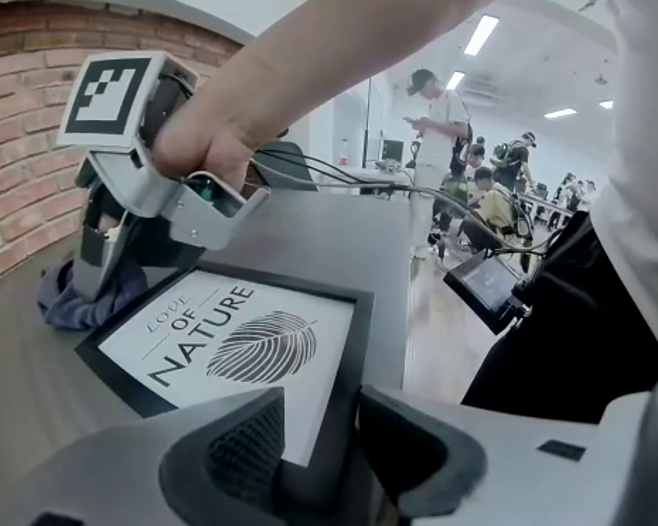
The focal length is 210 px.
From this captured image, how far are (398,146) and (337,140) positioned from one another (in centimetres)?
199.2

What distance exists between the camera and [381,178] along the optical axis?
1284 millimetres

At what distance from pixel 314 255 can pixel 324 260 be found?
19 millimetres

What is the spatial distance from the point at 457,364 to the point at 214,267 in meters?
1.22

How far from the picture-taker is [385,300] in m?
0.20

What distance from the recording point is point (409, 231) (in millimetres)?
386

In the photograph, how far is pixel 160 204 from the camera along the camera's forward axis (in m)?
0.11

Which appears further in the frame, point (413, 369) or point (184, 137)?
point (413, 369)

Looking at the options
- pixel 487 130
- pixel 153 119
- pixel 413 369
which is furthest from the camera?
pixel 487 130

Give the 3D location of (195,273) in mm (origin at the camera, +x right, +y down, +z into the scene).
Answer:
(-143, 9, 206)

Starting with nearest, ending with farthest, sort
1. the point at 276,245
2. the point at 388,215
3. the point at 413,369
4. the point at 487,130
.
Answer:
the point at 276,245 < the point at 388,215 < the point at 413,369 < the point at 487,130

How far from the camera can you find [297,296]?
18.5cm

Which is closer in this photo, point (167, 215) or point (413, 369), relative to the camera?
point (167, 215)

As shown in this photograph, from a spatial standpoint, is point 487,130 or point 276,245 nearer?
point 276,245

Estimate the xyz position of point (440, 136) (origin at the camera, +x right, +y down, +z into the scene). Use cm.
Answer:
(82.8, -95.2, 139.8)

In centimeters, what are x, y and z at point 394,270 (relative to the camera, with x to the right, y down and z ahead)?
(7.7, 0.8, 24.7)

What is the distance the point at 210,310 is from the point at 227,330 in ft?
0.10

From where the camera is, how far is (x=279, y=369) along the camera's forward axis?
0.12 metres

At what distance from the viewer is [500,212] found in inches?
70.67

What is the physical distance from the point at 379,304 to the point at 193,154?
188 mm

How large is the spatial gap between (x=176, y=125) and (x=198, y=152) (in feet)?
0.08

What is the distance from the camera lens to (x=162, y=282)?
185mm

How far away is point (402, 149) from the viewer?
3.10 metres
